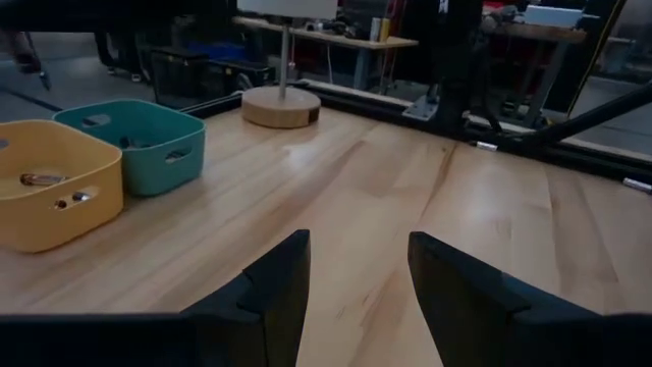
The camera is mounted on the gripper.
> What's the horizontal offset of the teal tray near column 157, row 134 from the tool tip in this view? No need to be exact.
Roughly 9 inches left.
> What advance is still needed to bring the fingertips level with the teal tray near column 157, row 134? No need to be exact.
Approx. 13 inches.
